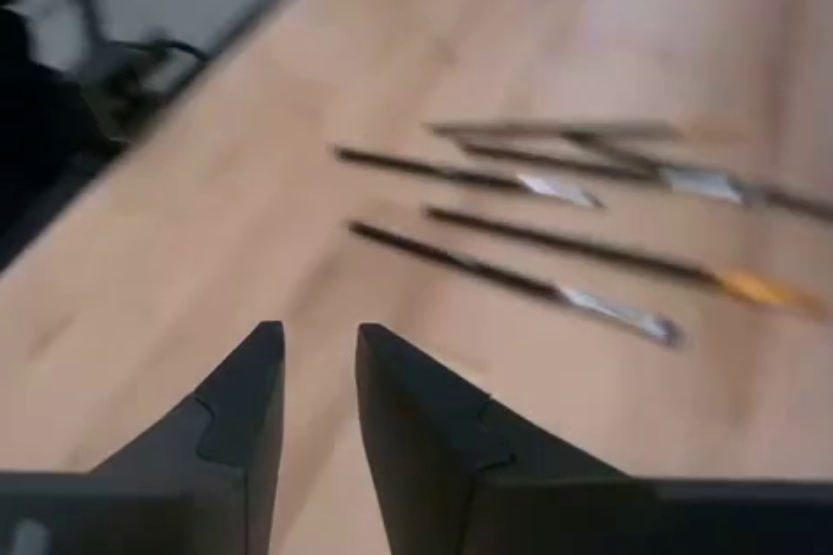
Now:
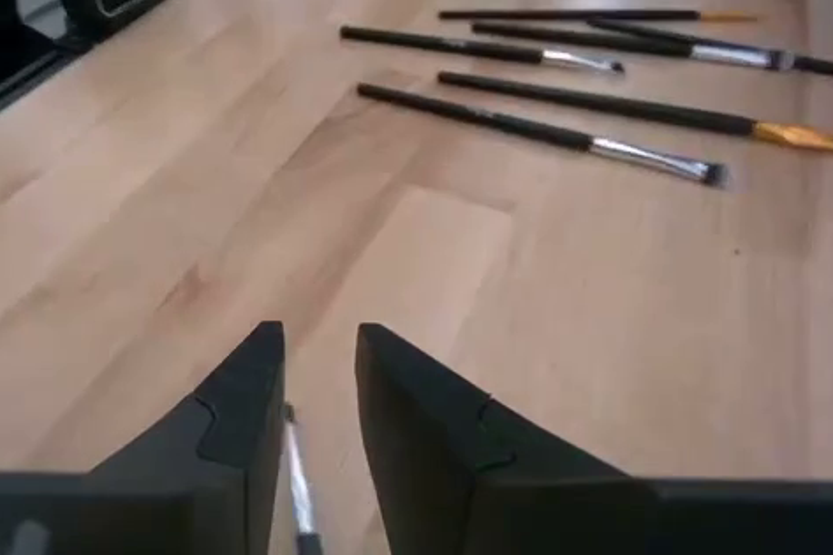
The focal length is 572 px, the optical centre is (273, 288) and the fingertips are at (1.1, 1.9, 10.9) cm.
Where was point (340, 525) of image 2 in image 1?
out of view
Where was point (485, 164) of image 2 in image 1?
[462, 314]
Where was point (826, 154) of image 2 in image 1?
[779, 311]
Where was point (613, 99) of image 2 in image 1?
[584, 241]
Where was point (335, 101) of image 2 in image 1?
[329, 239]
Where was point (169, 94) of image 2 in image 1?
[178, 229]
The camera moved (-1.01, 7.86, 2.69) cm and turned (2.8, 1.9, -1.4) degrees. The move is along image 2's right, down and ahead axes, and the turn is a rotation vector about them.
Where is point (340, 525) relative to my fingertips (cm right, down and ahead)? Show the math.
In image 1: out of view, so can't triangulate
Depth by eye ≈ 14.5 cm
Right of the camera = (x - centre x) × depth / focal length = (340 - 273) × 14.5 / 572 = 1.7 cm
Down from the camera = (y - centre y) × depth / focal length = (525 - 288) × 14.5 / 572 = 6.0 cm
Offset = (right, down, depth) - fingertips = (1.7, 6.0, 14.5) - (1.1, 1.9, 10.9) = (0.6, 4.1, 3.6) cm
Would the fingertips close on that exact spot? no
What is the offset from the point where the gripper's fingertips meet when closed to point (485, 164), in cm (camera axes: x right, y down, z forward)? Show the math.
In image 1: (462, 314)
Lens distortion: small
Corrected for the turn = (462, 314) rotated by (-2.8, -1.9, 1.4) degrees = (441, 346)
Disparity in y = 346 - 164 = 182 px
Pixels from centre = 346 - 288 = 58 px
Depth = (focal length × move down - pixels from centre × move ahead) / disparity = (572 × 7.86 - 58 × 2.69) / 182 = (4495.92 - 156.02) / 182 = 4339.9 / 182 = 23.8 cm
Right of the camera = (x - centre x) × depth / focal length = (485 - 273) × 23.8 / 572 = 8.8 cm
Down from the camera = (y - centre y) × depth / focal length = (164 - 288) × 23.8 / 572 = -5.2 cm
Offset = (right, down, depth) - fingertips = (8.8, -5.2, 23.8) - (1.1, 1.9, 10.9) = (7.7, -7.1, 12.9) cm
Would the fingertips close on that exact spot? no
